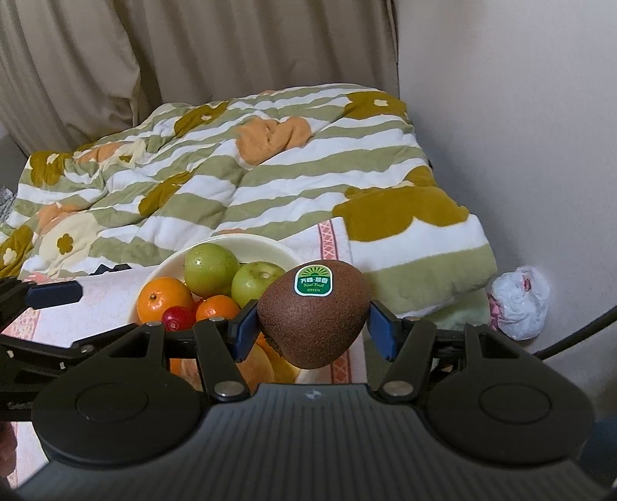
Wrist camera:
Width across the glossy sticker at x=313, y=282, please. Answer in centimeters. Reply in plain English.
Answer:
The true width of the glossy sticker at x=313, y=282 is 1.8 cm.
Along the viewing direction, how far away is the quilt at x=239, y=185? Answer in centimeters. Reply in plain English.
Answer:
The distance between the lens and the quilt at x=239, y=185 is 72.1 cm.
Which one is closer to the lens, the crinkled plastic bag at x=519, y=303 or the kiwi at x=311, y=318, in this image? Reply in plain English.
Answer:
In the comparison between the crinkled plastic bag at x=519, y=303 and the kiwi at x=311, y=318, the closer to the camera is the kiwi.
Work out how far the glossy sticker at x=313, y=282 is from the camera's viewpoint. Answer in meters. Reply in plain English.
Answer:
The range from the camera to the glossy sticker at x=313, y=282 is 0.128 m.
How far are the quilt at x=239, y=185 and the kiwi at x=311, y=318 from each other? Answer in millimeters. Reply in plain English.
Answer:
A straight line from the quilt at x=239, y=185 to the kiwi at x=311, y=318 would be 653 mm long.
